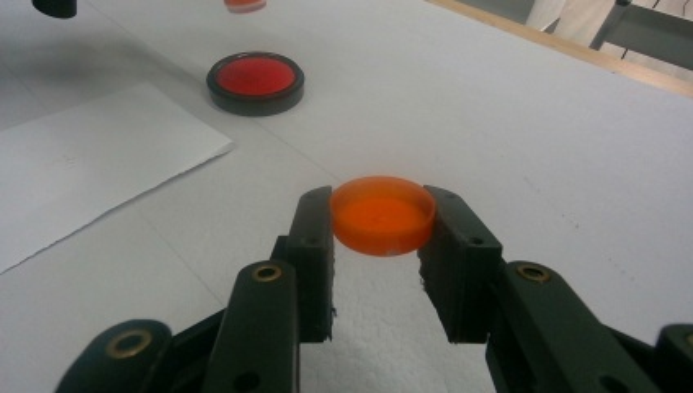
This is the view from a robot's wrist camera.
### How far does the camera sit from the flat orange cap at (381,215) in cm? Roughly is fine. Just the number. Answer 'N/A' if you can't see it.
10

